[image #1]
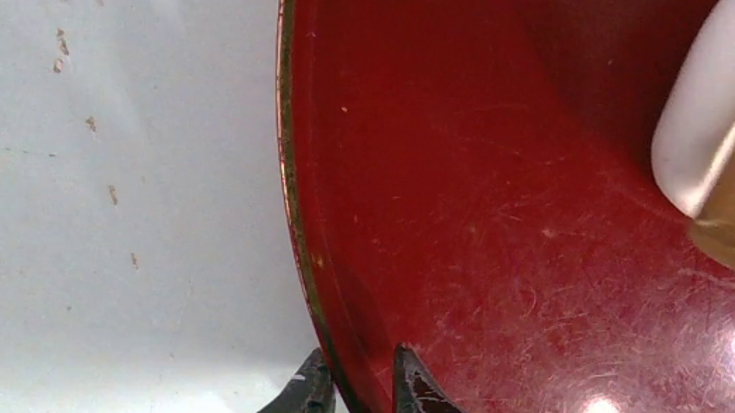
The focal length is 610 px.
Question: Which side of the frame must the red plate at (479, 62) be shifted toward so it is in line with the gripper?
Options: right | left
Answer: left

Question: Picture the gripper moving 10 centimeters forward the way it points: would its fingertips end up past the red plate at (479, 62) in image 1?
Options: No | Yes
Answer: Yes

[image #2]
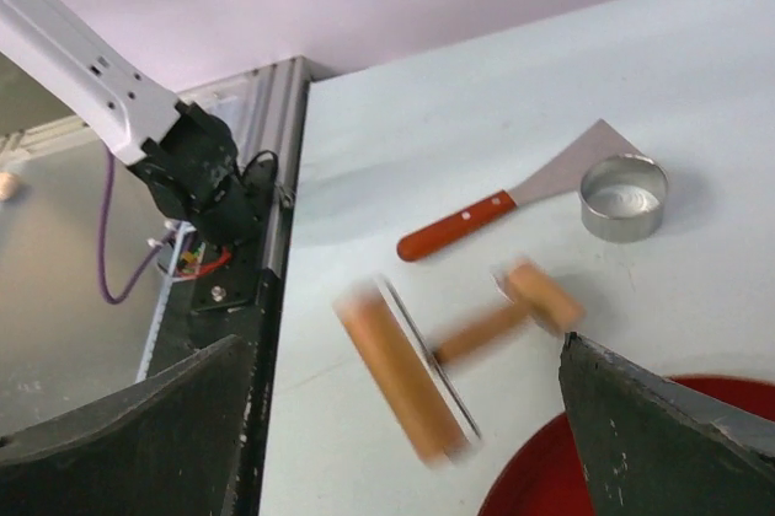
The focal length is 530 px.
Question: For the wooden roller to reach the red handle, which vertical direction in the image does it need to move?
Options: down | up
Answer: up

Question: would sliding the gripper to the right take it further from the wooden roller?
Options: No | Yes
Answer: No

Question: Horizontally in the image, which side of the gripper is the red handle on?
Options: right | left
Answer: right

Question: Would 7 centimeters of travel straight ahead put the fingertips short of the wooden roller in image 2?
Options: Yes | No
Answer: Yes

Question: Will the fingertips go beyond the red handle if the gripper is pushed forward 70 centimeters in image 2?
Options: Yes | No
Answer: Yes

